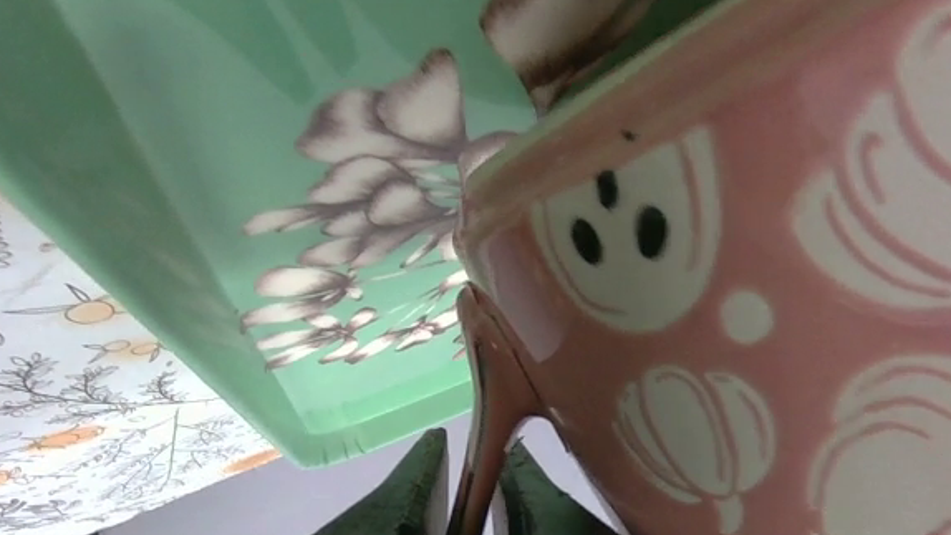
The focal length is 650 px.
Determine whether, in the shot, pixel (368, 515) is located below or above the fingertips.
below
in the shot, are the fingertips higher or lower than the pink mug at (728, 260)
lower
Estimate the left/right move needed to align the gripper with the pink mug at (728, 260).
right 1.3 in
